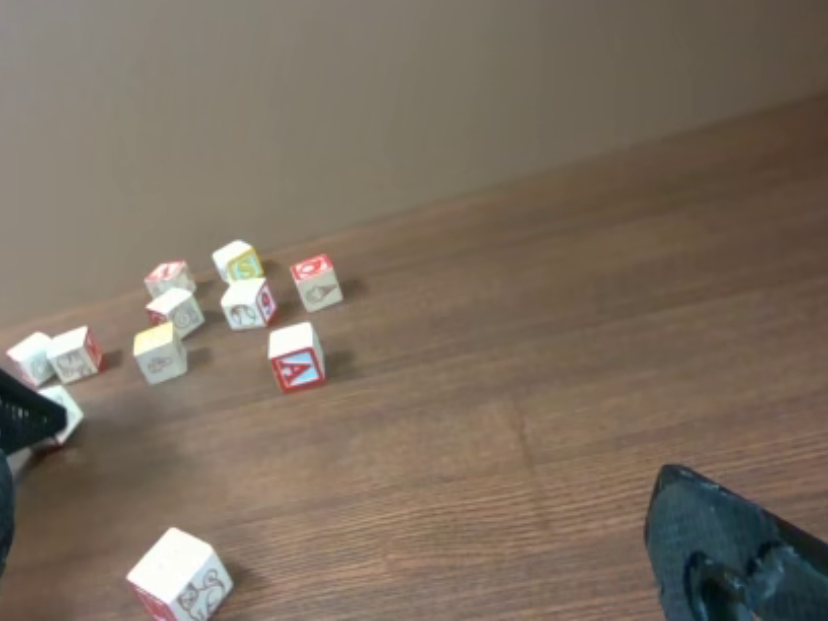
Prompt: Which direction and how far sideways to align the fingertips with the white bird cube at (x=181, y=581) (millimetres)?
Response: 65 millimetres to the left

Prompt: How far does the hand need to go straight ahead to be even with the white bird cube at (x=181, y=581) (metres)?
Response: about 0.127 metres

